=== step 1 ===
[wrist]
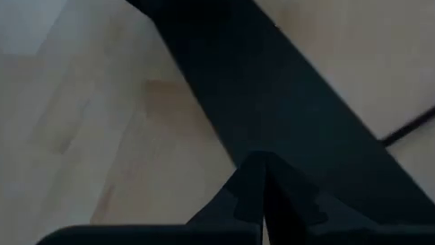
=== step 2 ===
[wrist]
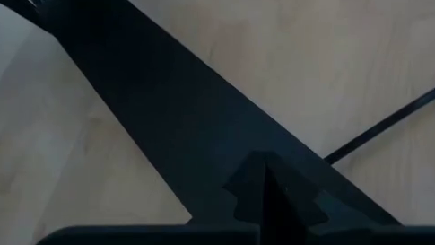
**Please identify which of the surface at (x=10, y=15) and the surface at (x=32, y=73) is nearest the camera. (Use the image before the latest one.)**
The surface at (x=32, y=73)

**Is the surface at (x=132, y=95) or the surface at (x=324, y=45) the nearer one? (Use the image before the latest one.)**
The surface at (x=324, y=45)

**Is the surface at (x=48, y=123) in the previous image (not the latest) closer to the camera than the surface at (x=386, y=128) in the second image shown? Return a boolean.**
False

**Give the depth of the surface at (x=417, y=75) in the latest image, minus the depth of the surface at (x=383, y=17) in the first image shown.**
-3.0 cm

